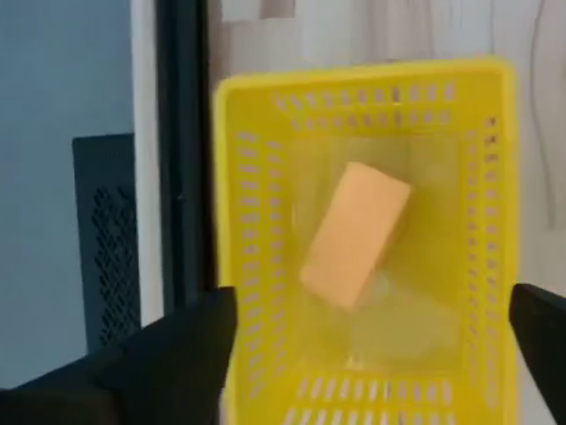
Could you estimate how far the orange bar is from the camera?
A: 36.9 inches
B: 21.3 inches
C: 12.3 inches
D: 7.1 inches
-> D
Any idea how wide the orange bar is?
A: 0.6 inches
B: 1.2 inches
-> B
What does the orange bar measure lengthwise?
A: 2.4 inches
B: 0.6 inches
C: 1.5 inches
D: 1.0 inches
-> A
